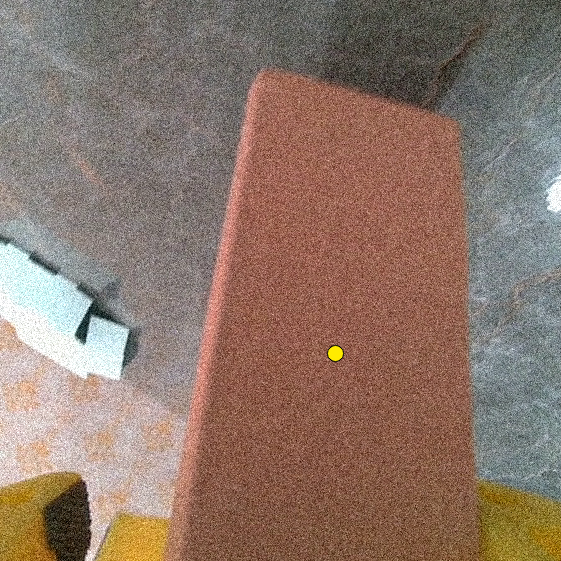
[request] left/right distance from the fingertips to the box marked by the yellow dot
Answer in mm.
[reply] Right 11 millimetres.
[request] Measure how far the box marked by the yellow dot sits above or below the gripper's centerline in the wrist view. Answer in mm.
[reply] Up 35 millimetres.
